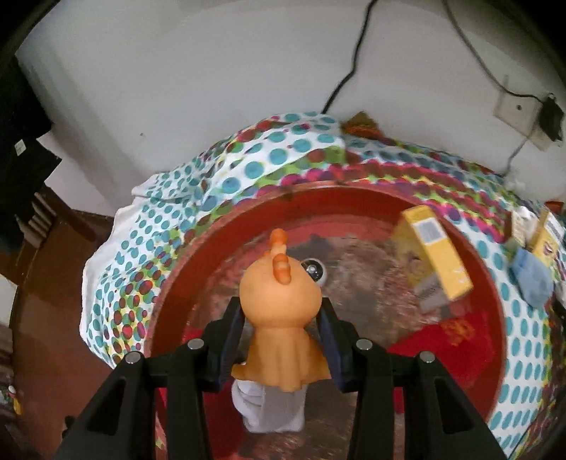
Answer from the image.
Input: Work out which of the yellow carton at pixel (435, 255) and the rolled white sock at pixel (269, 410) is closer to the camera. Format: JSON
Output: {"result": "rolled white sock"}
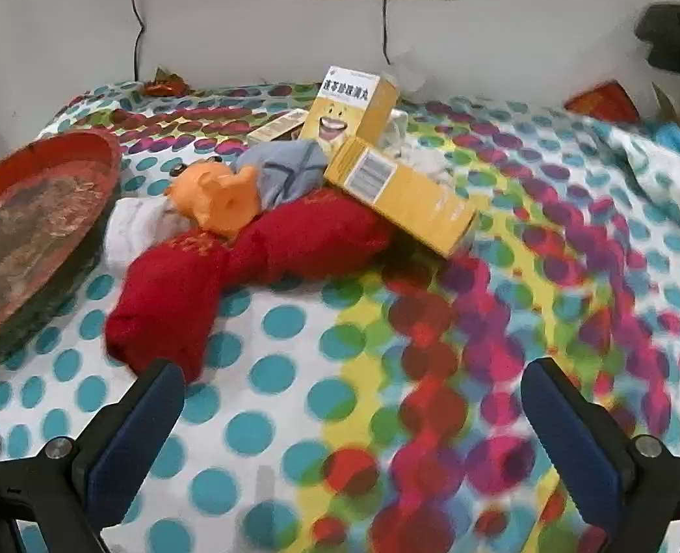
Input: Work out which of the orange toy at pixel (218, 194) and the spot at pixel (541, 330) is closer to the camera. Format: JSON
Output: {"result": "spot at pixel (541, 330)"}
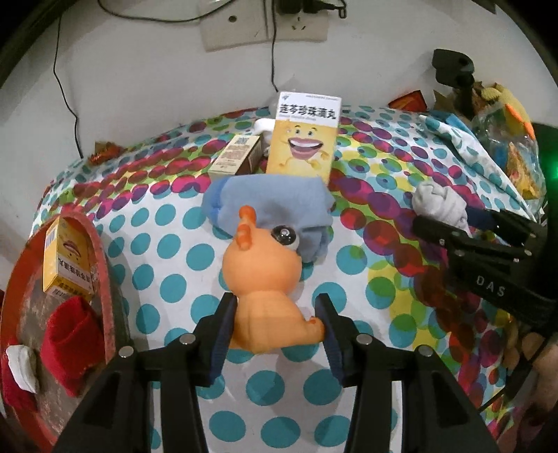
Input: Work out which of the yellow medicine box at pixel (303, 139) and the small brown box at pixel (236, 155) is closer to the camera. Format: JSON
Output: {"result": "yellow medicine box"}
